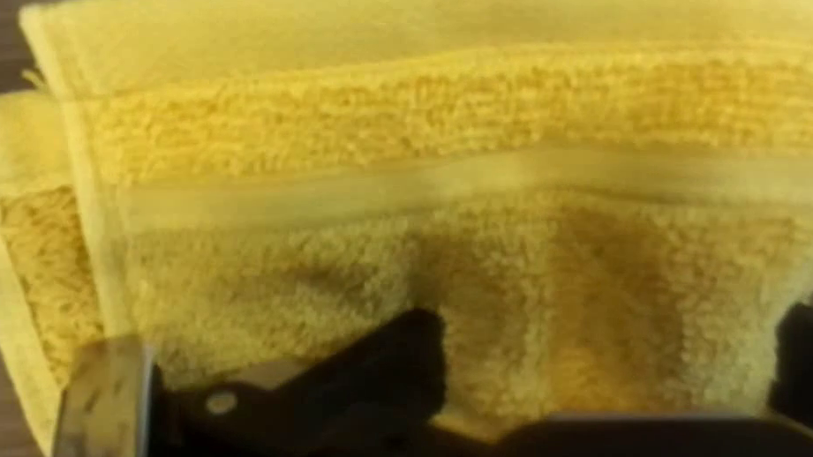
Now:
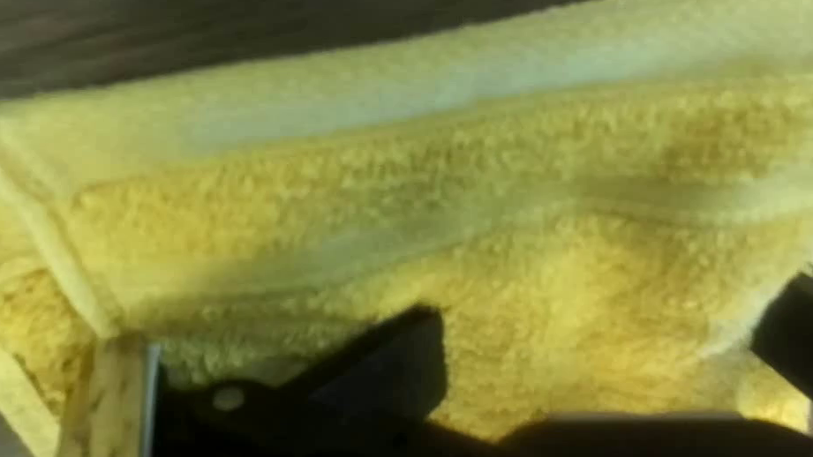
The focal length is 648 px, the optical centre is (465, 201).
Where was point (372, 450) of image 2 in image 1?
on the gripper
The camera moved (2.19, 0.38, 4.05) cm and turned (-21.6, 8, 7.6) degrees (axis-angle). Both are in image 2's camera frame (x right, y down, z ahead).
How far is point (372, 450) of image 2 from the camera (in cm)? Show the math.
Match in image 1: it moves with the camera, so can't triangulate
Estimated depth ≈ 8.4 cm
